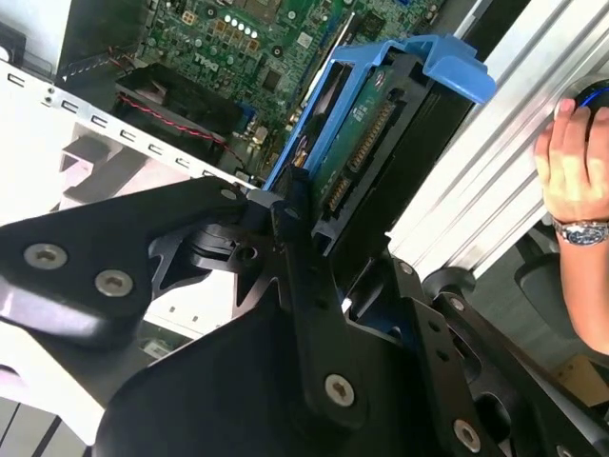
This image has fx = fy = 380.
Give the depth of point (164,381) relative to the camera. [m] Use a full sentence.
From the viewpoint of this photo, point (164,381) is 0.060 meters away.
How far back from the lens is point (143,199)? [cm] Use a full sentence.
Point (143,199) is at a depth of 9.2 centimeters.
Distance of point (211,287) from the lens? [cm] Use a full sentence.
The distance between the lens and point (211,287) is 58.9 centimeters.
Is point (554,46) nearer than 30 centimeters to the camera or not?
No.
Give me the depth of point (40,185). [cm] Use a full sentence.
Along the camera's viewing axis, point (40,185) is 50.2 centimeters out.
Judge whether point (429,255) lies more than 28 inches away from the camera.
No.
